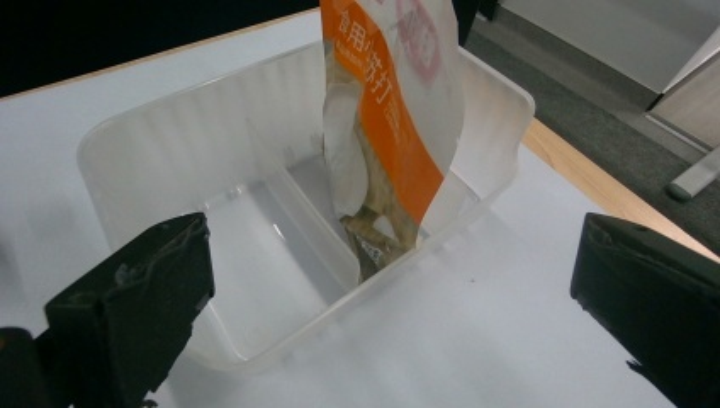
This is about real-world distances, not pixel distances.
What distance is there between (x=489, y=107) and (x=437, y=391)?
0.602 feet

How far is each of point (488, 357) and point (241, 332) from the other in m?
0.15

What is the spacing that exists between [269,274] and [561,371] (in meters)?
0.19

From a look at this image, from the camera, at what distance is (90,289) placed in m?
0.06

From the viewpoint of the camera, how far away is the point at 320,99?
10.88 inches

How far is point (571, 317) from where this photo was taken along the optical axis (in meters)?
0.24

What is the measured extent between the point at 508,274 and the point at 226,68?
0.33m

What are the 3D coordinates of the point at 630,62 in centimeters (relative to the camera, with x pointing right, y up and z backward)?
(97.8, 50.9, -131.8)

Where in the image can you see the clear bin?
(135, 148)

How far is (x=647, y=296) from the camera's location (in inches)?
2.63

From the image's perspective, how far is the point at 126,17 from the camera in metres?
0.91

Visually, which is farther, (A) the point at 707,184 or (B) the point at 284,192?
(A) the point at 707,184

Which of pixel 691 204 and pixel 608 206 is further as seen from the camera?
pixel 691 204

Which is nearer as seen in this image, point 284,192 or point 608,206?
point 284,192

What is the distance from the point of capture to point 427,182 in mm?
142

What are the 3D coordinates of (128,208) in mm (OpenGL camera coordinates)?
(-131, -3, -208)

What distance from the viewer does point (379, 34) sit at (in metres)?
0.18

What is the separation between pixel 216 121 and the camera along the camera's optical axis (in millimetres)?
236
